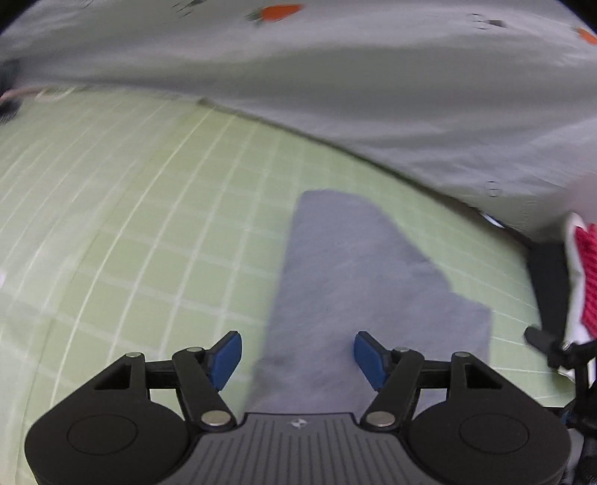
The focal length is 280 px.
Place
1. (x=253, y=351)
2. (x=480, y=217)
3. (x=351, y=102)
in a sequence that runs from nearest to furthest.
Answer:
(x=253, y=351)
(x=351, y=102)
(x=480, y=217)

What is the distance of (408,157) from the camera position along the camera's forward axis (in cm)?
40.3

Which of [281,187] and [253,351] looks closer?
[253,351]

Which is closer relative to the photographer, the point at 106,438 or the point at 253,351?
the point at 106,438

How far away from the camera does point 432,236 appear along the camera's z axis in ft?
1.25

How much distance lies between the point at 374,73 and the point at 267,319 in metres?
0.36

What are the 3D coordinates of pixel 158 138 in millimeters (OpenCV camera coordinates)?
(-178, -170, 294)

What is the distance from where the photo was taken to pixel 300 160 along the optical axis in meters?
0.36

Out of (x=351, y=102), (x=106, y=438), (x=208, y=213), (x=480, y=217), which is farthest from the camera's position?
(x=480, y=217)

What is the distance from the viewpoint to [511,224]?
1.463 ft

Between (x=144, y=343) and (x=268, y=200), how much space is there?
0.19 meters

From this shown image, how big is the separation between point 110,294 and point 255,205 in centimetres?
17.0

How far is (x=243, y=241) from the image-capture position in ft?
0.84

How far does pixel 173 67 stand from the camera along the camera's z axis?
31.7 centimetres

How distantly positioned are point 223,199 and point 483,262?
1.389ft

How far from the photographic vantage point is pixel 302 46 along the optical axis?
290 millimetres

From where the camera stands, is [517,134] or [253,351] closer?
[253,351]

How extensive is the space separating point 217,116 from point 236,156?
4.25 inches

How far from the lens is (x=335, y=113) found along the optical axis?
37.8 centimetres

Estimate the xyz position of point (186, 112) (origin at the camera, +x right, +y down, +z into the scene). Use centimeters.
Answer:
(-16.5, -23.7, 34.1)

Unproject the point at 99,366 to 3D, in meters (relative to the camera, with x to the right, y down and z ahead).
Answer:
(-0.145, 0.069, 0.156)

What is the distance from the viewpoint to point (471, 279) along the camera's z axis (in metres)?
0.37

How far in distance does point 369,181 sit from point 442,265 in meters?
0.16
